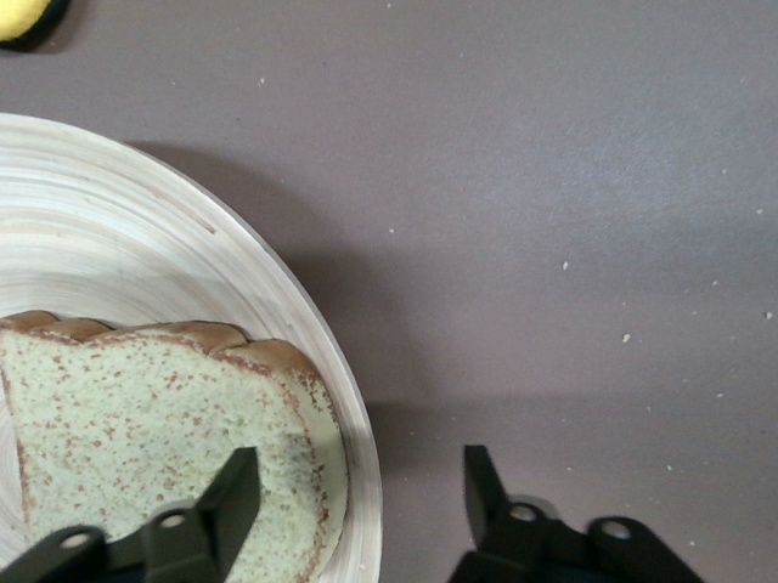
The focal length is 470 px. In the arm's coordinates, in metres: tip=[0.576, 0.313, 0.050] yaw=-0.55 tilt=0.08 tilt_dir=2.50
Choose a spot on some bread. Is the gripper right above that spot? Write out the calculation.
Bread: pixel (130, 415)
Going straight down, the gripper lands at: (363, 455)
Offset right in the picture ≈ -0.084 m
Offset up in the picture ≈ 0.017 m
Picture right, in the arm's axes = (cos(yaw), sin(yaw)) = (cos(-0.55), sin(-0.55)) = (0.853, -0.523)
Picture up, in the arm's axes = (-sin(yaw), cos(yaw)) = (0.523, 0.853)
Move = offset right × picture right + offset up × picture up = -0.084 × (0.853, -0.523) + 0.017 × (0.523, 0.853) = (-0.063, 0.058) m
Target = tip + move = (0.576, 0.313) + (-0.063, 0.058) = (0.513, 0.371) m
Distance to move = √((-0.063)² + 0.058²) = 0.086 m
Lined up (within 0.02 m)? 0.086 ≥ 0.02, so no
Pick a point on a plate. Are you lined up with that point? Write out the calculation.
Plate: pixel (112, 239)
Going straight down, the gripper lands at: (363, 455)
Offset right in the picture ≈ -0.103 m
Offset up in the picture ≈ 0.080 m
Picture right, in the arm's axes = (cos(yaw), sin(yaw)) = (cos(-0.55), sin(-0.55)) = (0.853, -0.523)
Picture up, in the arm's axes = (-sin(yaw), cos(yaw)) = (0.523, 0.853)
Move = offset right × picture right + offset up × picture up = -0.103 × (0.853, -0.523) + 0.080 × (0.523, 0.853) = (-0.046, 0.122) m
Target = tip + move = (0.576, 0.313) + (-0.046, 0.122) = (0.530, 0.435) m
Distance to move = √((-0.046)² + 0.122²) = 0.130 m
Lined up (within 0.02 m)? 0.130 ≥ 0.02, so no
